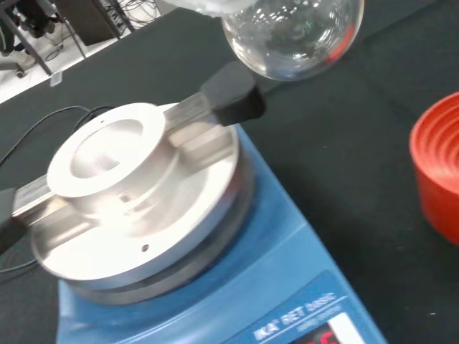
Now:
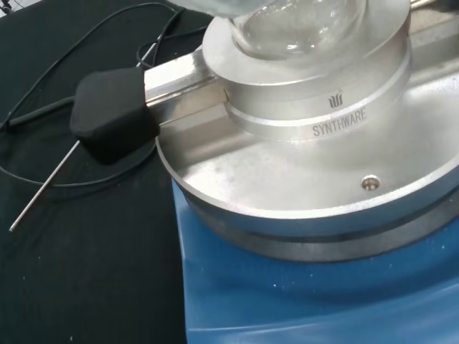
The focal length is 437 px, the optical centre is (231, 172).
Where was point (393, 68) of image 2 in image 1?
[160, 172]
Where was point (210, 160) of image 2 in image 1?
[63, 244]
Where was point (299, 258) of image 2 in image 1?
[122, 302]
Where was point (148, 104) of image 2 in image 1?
[13, 215]
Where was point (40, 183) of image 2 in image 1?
out of view
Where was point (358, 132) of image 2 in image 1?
[147, 214]
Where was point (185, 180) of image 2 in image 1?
[44, 261]
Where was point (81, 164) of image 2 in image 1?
[12, 252]
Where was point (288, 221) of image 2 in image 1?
[98, 279]
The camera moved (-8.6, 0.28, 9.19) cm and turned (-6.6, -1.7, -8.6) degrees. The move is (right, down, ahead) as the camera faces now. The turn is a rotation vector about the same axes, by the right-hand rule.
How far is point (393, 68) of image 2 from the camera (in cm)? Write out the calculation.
Same point in image 1: (160, 172)
Lens distortion: small
With the camera's turn undone = (160, 172) rotated by (6.6, 1.7, 8.6) degrees = (177, 112)
Shift in x = 177 - 393 = -216 px
Pixels from centre = 177 - 231 = -54 px
Depth = (focal length · move right - pixels from centre · move ahead) / shift = (437 · (-8.6) - (-54) · 9.19) / (-216) = (-3758.2 - (-496.26)) / (-216) = -3261.94 / (-216) = 15.1 cm
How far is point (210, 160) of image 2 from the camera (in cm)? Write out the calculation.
Same point in image 1: (63, 244)
Lens distortion: small
With the camera's turn undone = (63, 244) rotated by (6.6, 1.7, 8.6) degrees = (74, 168)
Shift in x = 74 - 210 = -136 px
Pixels from centre = 74 - 231 = -157 px
Depth = (focal length · move right - pixels from centre · move ahead) / shift = (437 · (-8.6) - (-157) · 9.19) / (-136) = (-3758.2 - (-1442.83)) / (-136) = -2315.37 / (-136) = 17.0 cm
